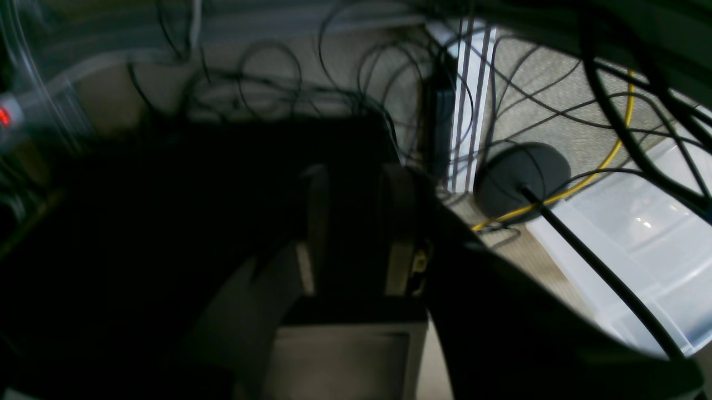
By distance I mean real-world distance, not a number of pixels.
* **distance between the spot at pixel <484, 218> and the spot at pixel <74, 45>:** 35.4 in.
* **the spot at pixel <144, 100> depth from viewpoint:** 24.1 in.
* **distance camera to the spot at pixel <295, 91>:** 23.7 in.
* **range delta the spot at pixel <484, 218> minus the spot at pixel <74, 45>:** 11.5 in.
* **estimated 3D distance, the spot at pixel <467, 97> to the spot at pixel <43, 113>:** 30.8 in.
